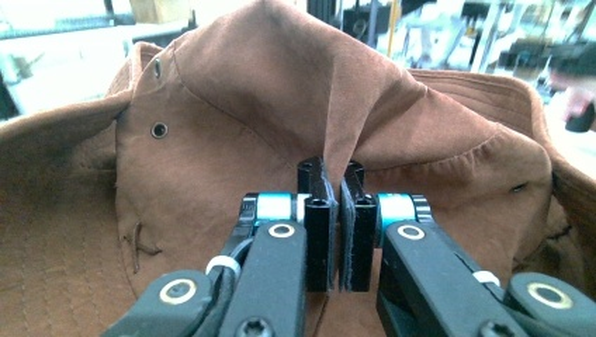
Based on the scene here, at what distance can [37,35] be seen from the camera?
45.46 inches

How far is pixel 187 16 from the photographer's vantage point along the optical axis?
1.560 metres

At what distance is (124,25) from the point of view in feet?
4.577

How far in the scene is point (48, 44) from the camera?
1.111 metres

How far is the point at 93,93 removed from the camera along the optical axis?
1690 millimetres

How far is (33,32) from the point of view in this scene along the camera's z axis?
3.863ft
